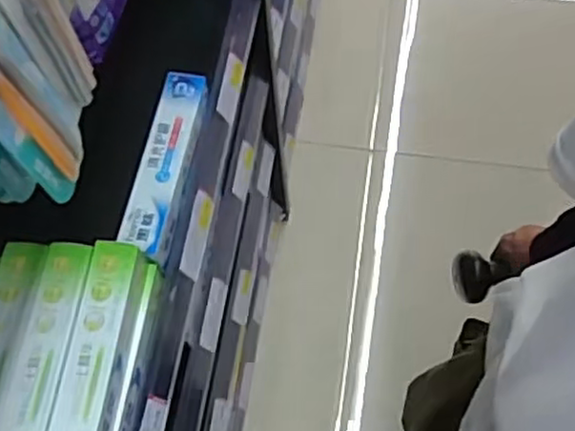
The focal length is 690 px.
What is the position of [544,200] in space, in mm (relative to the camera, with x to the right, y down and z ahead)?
(725, -42, 1929)

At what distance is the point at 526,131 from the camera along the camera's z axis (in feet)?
7.547

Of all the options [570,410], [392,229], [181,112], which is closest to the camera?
[570,410]

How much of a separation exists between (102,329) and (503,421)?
369 millimetres

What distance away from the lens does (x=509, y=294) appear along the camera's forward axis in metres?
0.606

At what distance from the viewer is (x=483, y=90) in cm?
234.3

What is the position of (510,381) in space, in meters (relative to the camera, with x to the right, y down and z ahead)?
(0.152, 0.113, 0.466)

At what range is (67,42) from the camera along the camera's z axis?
551mm

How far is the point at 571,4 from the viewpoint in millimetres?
2294

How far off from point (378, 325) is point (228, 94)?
1.155m

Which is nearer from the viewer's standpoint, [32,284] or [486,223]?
[32,284]

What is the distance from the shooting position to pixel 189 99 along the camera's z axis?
80.4 centimetres

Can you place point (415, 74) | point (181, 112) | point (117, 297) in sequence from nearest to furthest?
point (117, 297)
point (181, 112)
point (415, 74)

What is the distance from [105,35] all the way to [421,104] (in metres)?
1.530

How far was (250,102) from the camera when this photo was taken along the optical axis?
114.1cm

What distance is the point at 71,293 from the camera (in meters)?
0.659

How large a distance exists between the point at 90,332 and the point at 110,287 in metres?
0.045

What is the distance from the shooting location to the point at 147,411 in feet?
2.322

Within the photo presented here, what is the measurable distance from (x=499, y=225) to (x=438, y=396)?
126.0 cm

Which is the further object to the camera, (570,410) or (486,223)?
(486,223)

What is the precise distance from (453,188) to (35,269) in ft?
4.715

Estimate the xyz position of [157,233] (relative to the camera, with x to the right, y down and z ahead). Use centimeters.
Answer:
(-13.9, 1.9, 74.4)
